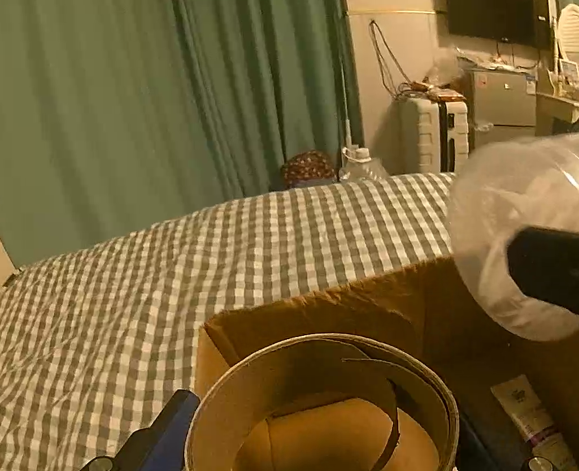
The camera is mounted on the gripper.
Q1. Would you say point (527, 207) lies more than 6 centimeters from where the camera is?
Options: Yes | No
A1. Yes

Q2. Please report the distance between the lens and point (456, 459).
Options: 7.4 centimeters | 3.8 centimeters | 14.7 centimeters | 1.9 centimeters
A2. 7.4 centimeters

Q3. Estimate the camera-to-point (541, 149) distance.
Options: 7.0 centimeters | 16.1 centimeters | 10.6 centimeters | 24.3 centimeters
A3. 7.0 centimeters

